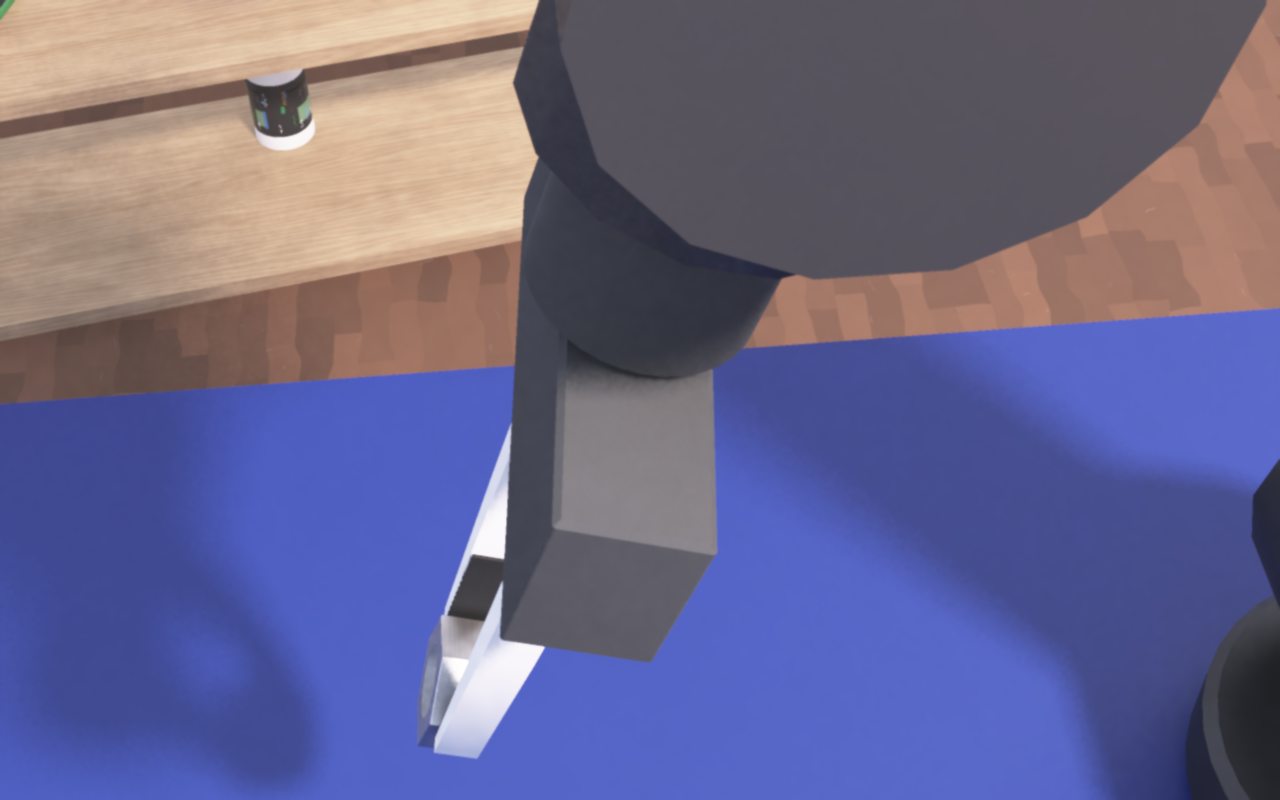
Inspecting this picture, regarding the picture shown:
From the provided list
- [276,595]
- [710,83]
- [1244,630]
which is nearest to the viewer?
[710,83]

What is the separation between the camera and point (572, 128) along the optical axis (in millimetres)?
333

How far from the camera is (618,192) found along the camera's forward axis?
1.090 feet

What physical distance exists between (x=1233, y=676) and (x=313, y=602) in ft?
1.045

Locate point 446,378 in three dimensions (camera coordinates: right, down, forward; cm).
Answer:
(-7.7, -0.9, 76.4)

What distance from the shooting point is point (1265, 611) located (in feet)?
2.112

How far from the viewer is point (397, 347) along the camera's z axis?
1.622 m

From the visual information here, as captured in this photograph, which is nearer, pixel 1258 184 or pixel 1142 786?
pixel 1142 786

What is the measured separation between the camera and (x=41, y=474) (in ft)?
2.404

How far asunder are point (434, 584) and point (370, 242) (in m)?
1.021

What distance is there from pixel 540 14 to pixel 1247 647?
0.397 metres

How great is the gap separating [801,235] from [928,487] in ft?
1.425

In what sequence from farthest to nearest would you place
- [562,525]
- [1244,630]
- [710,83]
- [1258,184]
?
[1258,184], [1244,630], [562,525], [710,83]

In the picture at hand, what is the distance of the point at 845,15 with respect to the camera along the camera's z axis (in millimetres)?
271

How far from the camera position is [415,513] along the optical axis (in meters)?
0.719

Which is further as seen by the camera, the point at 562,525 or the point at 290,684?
the point at 290,684

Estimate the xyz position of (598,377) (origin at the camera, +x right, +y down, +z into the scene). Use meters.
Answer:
(-0.008, -0.004, 0.384)

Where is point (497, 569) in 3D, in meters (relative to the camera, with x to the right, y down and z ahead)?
(-0.039, 0.046, 0.520)

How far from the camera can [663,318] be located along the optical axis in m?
0.370

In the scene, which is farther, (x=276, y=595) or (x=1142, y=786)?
(x=276, y=595)

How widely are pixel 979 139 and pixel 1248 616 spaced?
15.81 inches

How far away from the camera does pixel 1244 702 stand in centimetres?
62.0

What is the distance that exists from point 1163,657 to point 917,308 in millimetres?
990
